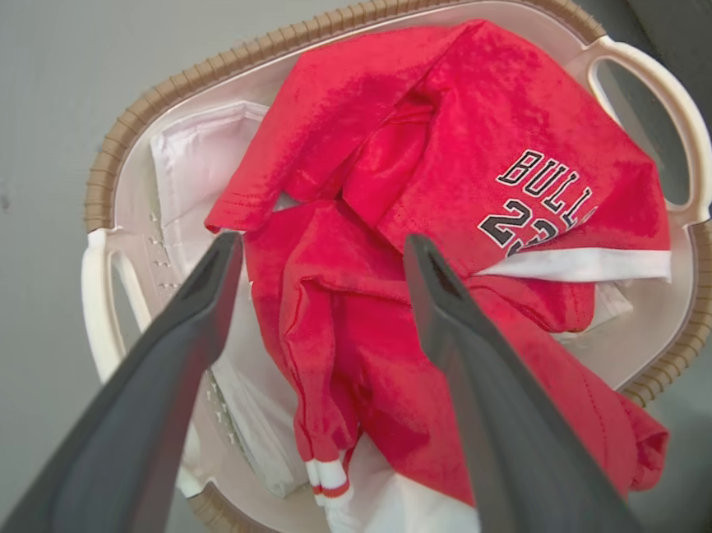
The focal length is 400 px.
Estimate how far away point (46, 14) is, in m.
0.348
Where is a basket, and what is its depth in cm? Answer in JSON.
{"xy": [295, 31], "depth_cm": 19.9}
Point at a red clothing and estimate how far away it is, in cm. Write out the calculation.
Location: (444, 121)
Edge pixels: (250, 280), (669, 248)
Size in the image = sqrt((669 - 250)^2 + (280 - 248)^2) = 420 px
Physical size ≈ 23.0 cm
Distance from the camera = focal length * physical size / size in the image = 400 * 23.0 / 420 = 21.9 cm
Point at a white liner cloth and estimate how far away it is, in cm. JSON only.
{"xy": [198, 164], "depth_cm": 21.7}
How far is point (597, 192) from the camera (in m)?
0.217
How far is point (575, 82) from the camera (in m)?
0.230
